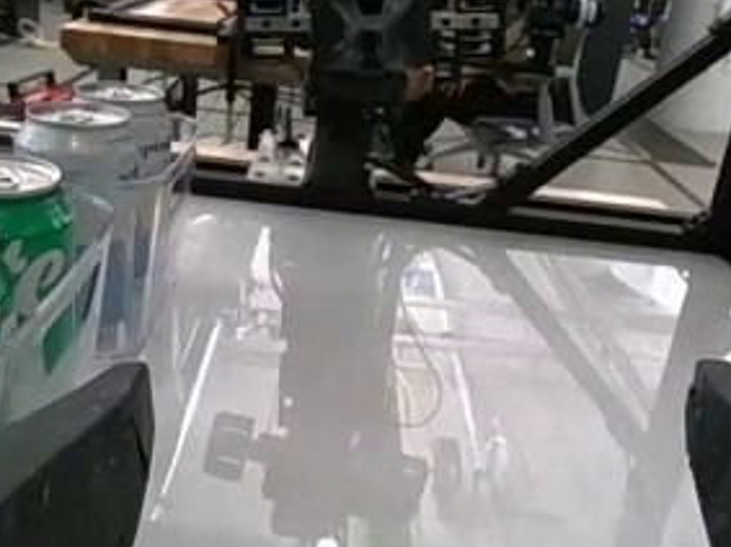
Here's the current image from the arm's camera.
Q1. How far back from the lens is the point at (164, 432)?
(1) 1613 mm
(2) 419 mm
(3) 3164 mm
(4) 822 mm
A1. (2)

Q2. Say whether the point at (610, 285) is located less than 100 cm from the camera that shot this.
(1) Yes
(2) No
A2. (1)

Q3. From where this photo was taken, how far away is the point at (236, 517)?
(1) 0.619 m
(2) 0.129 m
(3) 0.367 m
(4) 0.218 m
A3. (3)

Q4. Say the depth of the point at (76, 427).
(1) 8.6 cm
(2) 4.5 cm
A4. (1)

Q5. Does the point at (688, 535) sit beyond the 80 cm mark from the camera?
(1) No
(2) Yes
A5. (1)

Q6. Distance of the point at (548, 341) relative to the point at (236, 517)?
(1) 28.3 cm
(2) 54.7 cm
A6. (1)

